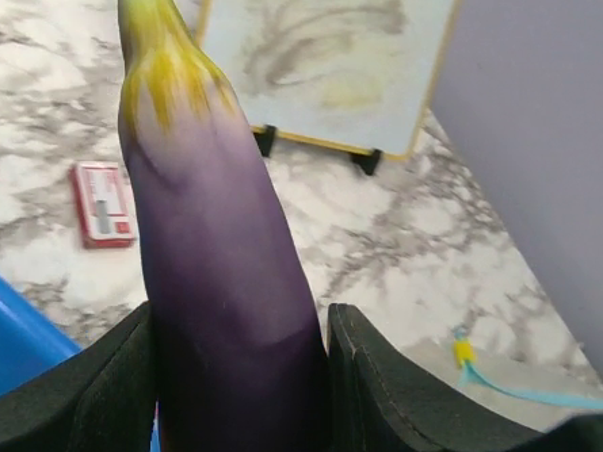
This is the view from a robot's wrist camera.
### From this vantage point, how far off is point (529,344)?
The distance from the camera to point (529,344) comes out to 734 millimeters.

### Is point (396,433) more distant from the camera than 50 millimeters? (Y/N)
Y

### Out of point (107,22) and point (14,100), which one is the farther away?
In terms of distance to the camera, between point (107,22) and point (14,100) the larger belongs to point (107,22).

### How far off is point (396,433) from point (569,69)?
From point (569,69) to point (396,433) it is 797 millimeters.

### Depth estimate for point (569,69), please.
Point (569,69) appears at a camera distance of 762 millimeters.

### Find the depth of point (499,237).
The distance between the lens and point (499,237) is 805 millimeters.

